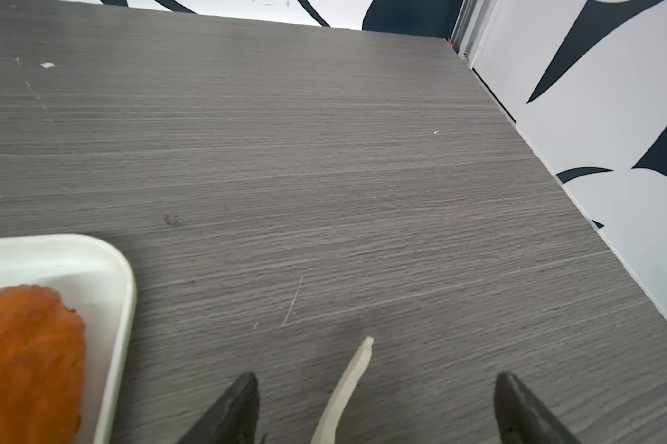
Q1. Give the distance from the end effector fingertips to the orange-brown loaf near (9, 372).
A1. 118 millimetres

